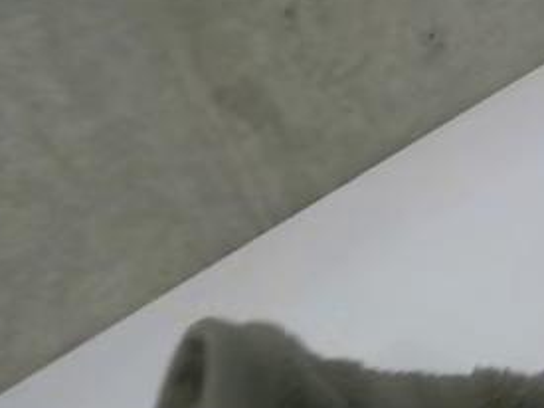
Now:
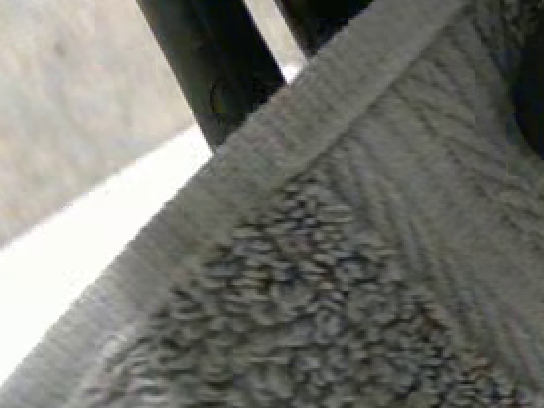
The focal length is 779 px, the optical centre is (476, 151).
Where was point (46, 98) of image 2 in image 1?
out of view
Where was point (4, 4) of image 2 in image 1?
out of view
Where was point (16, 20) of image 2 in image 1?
out of view
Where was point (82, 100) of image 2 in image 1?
out of view
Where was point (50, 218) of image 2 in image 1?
out of view
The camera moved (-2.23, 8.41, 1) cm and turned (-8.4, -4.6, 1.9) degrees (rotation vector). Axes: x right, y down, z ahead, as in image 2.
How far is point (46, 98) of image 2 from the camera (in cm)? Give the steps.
In image 1: out of view, so can't triangulate
Estimated depth ≈ 55.9 cm
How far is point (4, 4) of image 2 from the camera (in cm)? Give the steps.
In image 1: out of view, so can't triangulate
Estimated depth ≈ 53.7 cm
